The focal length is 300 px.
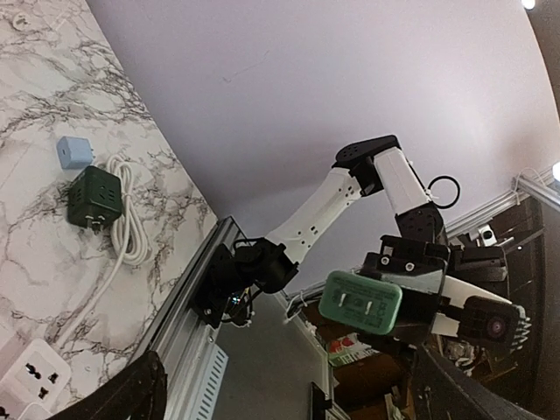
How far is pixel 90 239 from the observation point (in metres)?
0.323

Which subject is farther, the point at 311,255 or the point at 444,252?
the point at 311,255

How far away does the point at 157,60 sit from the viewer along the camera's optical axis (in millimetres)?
574

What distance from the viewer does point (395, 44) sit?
0.535 meters

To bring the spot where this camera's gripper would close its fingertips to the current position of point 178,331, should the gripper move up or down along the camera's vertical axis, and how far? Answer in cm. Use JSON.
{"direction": "down", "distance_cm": 11.7}

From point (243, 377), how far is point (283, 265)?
21.8cm

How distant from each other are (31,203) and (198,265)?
12.35 inches

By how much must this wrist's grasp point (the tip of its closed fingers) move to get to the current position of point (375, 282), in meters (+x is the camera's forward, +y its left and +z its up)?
(0.050, -0.045, 0.020)

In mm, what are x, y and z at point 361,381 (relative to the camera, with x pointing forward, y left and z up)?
(2583, -763, -1651)

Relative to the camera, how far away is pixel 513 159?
603 mm

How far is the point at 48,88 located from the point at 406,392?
329.3 cm

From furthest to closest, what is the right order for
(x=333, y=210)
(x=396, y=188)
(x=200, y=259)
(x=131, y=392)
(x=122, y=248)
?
(x=200, y=259), (x=333, y=210), (x=396, y=188), (x=122, y=248), (x=131, y=392)

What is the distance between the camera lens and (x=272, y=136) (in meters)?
0.639

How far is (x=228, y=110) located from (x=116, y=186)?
358 millimetres

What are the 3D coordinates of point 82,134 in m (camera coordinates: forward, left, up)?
(0.373, 0.314, 0.127)

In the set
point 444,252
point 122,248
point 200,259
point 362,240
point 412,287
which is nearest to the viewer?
point 412,287

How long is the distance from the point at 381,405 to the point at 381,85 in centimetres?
288.6

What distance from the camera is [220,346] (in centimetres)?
46.0

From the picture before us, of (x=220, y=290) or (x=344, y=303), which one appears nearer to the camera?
(x=344, y=303)

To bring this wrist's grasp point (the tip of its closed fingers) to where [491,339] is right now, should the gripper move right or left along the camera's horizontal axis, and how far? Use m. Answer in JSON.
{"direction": "right", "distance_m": 0.145}

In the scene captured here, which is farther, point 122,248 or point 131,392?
point 122,248

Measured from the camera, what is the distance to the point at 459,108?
1.882 ft

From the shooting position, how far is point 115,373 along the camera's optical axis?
0.265m

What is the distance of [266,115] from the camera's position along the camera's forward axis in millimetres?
621

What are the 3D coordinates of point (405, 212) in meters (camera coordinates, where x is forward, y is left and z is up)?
(0.366, -0.157, 0.005)

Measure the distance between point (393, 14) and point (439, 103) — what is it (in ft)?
0.739

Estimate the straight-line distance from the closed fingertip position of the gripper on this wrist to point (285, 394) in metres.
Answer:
0.564
